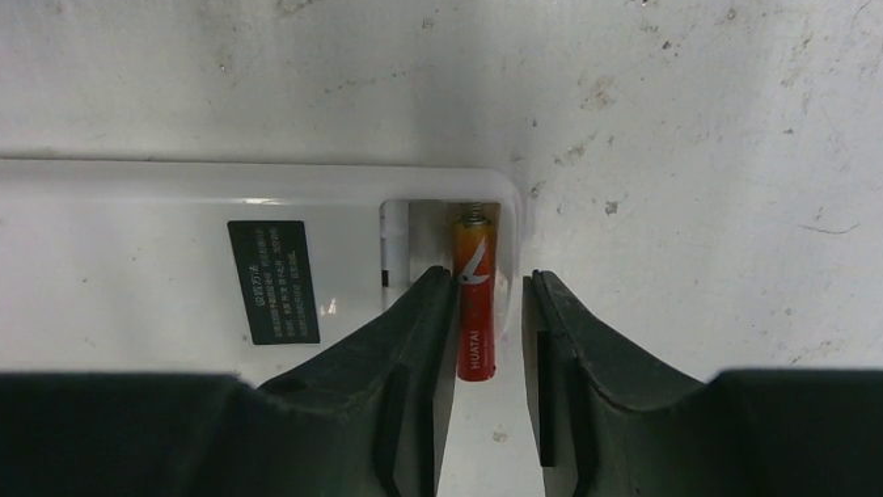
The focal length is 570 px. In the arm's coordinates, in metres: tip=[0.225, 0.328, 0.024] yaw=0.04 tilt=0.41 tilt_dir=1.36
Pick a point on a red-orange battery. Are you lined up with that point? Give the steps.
Red-orange battery: pixel (474, 234)
Spot straight below the gripper: (488, 282)
Offset right in the image ~ -0.003 m
Offset up in the image ~ 0.017 m
Image right, in the arm's axes = (cos(yaw), sin(yaw)) = (cos(0.04), sin(0.04)) = (0.999, 0.040)
Image up, in the arm's axes = (-sin(yaw), cos(yaw)) = (-0.040, 0.999)
Move = offset right * image right + offset up * image up = -0.003 * (0.999, 0.040) + 0.017 * (-0.040, 0.999) = (-0.004, 0.017) m
Target = tip + move = (0.225, 0.328) + (-0.004, 0.017) = (0.221, 0.345) m
Distance to move = sqrt((-0.004)**2 + 0.017**2) = 0.017 m
Lined up (within 0.02 m)? 0.017 < 0.02, so yes
